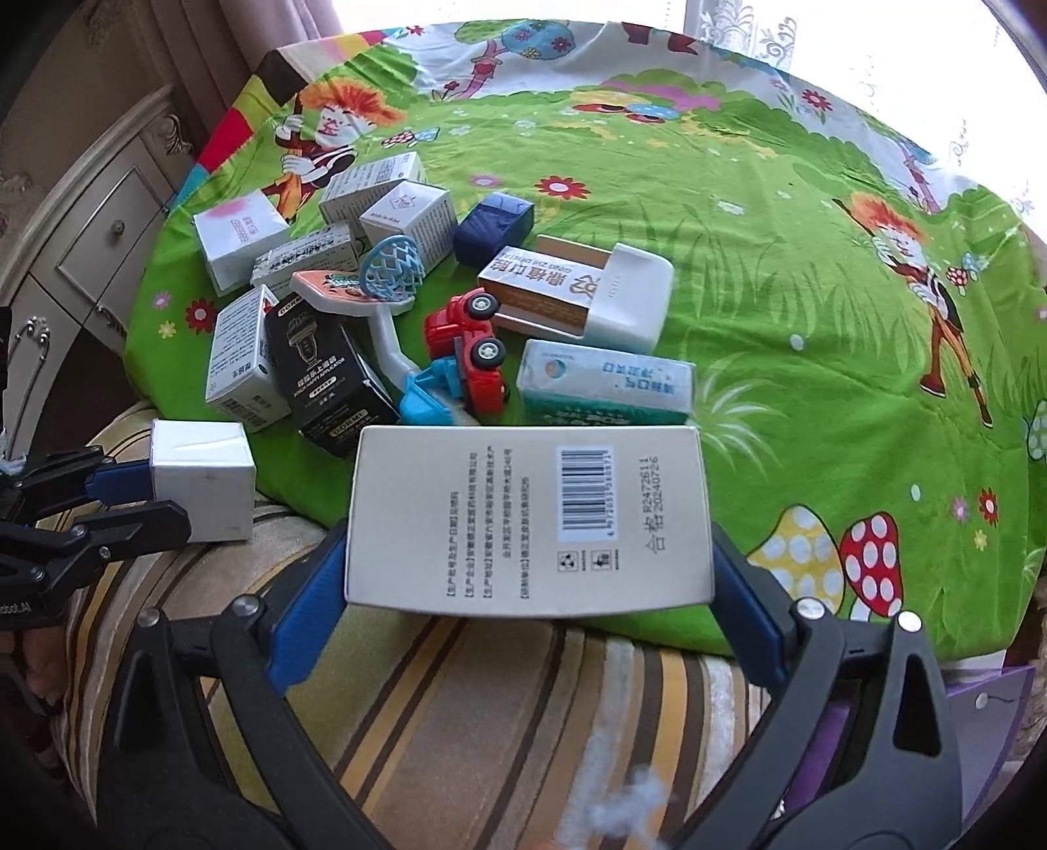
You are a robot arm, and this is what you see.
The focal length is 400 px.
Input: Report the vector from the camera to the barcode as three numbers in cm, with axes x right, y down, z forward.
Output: (1.4, 2.2, 9.6)
